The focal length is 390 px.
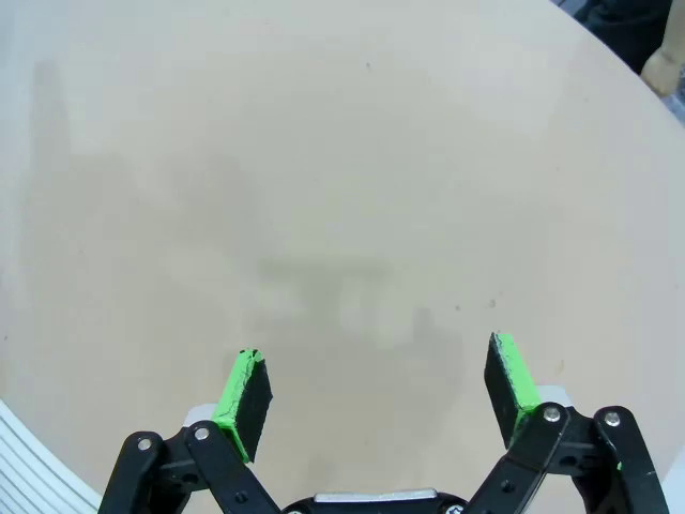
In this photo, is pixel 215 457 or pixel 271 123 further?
pixel 271 123

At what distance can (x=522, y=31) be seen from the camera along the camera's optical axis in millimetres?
317

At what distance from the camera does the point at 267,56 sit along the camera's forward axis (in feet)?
0.929

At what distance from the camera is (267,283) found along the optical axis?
0.254 meters

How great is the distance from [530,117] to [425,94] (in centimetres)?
9.8

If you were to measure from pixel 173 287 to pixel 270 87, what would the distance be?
0.549ft

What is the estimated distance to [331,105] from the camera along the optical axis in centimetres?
28.0

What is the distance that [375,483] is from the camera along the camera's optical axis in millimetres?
239

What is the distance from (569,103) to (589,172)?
7.3 centimetres

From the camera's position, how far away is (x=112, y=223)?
0.249m

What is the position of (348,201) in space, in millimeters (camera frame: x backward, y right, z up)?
(-268, 0, 44)

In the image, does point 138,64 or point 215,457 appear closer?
point 215,457

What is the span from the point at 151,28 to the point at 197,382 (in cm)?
31.2

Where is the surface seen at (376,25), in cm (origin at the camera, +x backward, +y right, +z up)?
(-29.8, 2.5, 21.2)

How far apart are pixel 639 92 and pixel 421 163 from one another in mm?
311

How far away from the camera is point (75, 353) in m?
0.229

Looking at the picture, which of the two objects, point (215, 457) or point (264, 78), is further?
point (264, 78)

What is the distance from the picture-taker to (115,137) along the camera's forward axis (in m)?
0.260

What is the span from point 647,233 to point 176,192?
16.14 inches

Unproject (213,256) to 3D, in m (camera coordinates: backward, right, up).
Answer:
(-0.253, -0.091, 0.006)

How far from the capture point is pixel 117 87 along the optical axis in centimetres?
26.8
